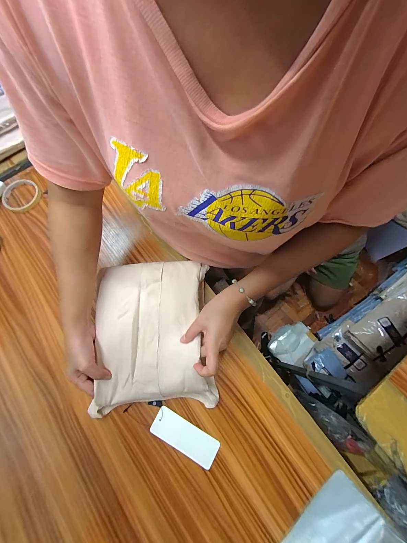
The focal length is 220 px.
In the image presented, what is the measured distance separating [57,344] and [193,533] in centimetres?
39.7

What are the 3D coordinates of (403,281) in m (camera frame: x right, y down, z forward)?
(0.994, 0.052, 1.084)

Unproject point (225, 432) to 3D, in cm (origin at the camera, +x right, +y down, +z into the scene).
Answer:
(3.8, 28.3, 38.2)

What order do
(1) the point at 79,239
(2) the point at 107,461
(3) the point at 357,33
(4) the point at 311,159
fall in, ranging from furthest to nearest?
(2) the point at 107,461 > (1) the point at 79,239 > (4) the point at 311,159 > (3) the point at 357,33

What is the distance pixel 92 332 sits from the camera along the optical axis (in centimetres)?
38.8

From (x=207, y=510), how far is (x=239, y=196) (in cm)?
48.2

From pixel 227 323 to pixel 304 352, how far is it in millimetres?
1022

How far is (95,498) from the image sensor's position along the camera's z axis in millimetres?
364

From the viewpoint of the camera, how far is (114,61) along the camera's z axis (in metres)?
0.151

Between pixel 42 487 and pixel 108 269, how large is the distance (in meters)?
0.388

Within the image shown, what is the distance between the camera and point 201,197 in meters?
0.215

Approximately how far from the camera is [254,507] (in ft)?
1.145

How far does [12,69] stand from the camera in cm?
18.4

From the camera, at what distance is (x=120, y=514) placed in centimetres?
35.7

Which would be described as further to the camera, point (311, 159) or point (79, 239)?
point (79, 239)

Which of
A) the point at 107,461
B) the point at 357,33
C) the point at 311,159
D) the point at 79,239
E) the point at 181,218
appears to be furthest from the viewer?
the point at 107,461

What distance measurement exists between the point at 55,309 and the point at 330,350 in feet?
3.644

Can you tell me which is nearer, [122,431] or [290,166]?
[290,166]

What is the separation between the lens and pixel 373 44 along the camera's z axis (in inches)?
4.46

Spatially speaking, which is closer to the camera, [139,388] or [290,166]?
[290,166]

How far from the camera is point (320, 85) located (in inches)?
5.06

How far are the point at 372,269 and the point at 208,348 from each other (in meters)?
1.386

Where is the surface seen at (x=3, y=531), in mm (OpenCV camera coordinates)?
(-323, 421, 352)
